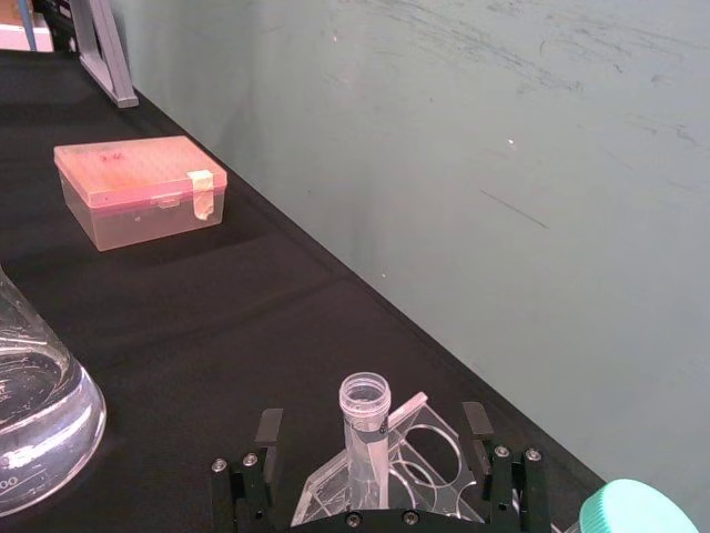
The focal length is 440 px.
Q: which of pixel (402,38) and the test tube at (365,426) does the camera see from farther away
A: pixel (402,38)
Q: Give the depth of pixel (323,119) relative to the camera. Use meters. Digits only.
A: 0.860
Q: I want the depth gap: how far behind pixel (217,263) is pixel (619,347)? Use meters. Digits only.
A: 0.217
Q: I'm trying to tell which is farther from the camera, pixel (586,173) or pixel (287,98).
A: pixel (287,98)
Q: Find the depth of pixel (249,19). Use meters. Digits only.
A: 0.921
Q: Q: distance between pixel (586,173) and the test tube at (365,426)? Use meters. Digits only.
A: 0.530
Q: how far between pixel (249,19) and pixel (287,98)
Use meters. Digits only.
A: 0.191
